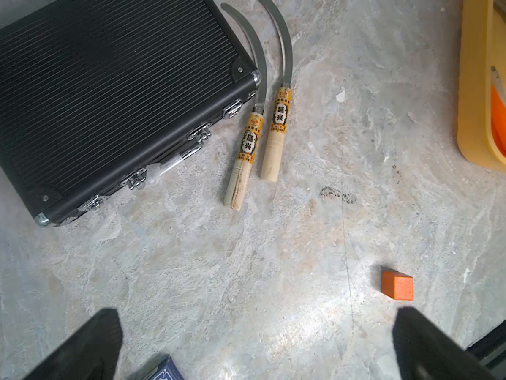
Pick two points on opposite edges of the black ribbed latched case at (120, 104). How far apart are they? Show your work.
Physical size ~ 20.8 cm
Edge pixels: (55, 1), (156, 161)
Apparent size = sqrt((156 - 55)**2 + (161 - 1)**2) = 189 px
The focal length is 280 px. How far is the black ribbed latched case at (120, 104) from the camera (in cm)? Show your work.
Depth = focal length * physical size / apparent size = 280 * 20.8 / 189 = 30.8 cm
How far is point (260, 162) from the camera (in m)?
0.407
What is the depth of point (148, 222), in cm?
37.4
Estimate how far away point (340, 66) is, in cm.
44.5
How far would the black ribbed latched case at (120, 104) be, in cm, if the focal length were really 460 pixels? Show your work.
Depth = focal length * physical size / apparent size = 460 * 20.8 / 189 = 50.6 cm
